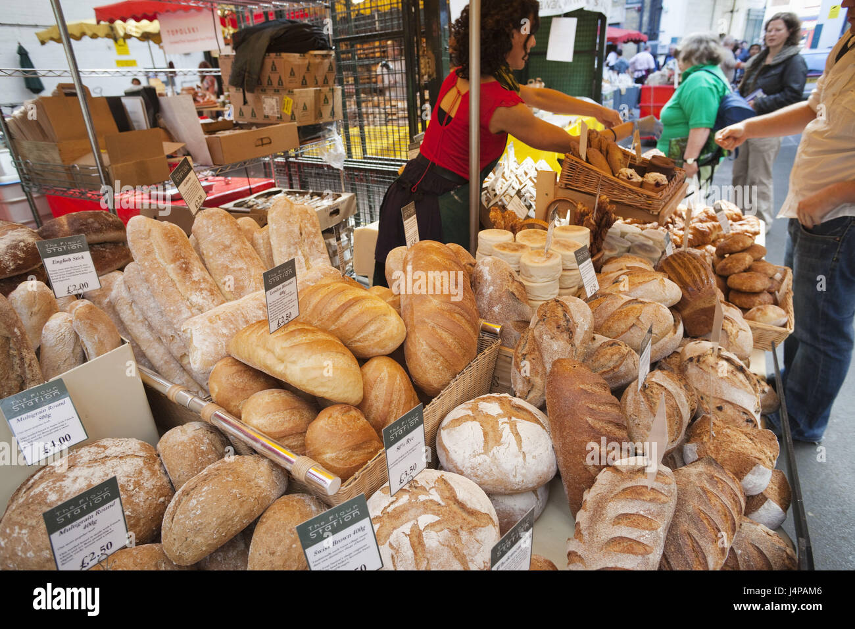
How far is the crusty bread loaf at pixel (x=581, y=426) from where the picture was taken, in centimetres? 94.3 cm
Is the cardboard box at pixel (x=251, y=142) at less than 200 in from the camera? yes
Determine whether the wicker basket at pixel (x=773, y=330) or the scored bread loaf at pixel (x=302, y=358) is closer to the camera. the scored bread loaf
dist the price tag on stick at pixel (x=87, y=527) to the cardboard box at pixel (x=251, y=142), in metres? 1.961 m
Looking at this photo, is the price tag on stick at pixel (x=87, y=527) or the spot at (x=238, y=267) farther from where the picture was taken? the spot at (x=238, y=267)
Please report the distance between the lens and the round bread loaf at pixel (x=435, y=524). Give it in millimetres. 847 mm
